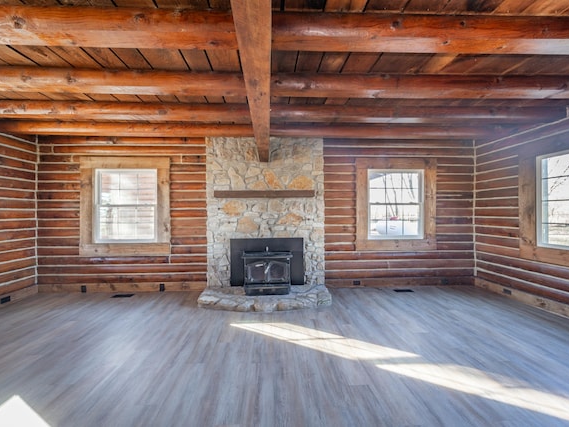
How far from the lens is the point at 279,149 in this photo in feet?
16.7

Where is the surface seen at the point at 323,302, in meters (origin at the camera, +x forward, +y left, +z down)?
(4.24, -0.61, 1.41)

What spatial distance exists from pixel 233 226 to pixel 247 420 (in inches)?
134

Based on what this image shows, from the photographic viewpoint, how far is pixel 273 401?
210 centimetres

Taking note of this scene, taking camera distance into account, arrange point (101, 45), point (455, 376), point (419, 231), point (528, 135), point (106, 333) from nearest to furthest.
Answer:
point (101, 45) < point (455, 376) < point (106, 333) < point (528, 135) < point (419, 231)

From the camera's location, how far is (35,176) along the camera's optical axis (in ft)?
15.9

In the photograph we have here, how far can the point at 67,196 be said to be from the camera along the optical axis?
493 cm

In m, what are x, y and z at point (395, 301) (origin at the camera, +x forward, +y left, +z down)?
(4.43, -1.82, 1.45)

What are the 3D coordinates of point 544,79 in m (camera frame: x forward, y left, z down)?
(2.95, -2.80, -1.44)

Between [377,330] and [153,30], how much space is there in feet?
12.4

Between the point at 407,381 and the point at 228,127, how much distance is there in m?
4.00

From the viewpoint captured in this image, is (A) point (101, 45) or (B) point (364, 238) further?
(B) point (364, 238)

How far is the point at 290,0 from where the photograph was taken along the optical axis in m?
1.85

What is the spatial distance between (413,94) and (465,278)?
4141 mm

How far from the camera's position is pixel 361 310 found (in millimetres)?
4023

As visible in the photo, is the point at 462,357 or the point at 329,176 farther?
the point at 329,176

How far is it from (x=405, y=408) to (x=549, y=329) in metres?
2.75

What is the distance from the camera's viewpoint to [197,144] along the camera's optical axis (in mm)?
5037

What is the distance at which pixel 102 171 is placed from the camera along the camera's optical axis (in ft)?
16.5

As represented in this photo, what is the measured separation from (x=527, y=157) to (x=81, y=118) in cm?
696

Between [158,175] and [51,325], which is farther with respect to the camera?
[158,175]

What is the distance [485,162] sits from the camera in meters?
5.25

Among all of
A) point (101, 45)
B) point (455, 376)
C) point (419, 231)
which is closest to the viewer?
point (101, 45)
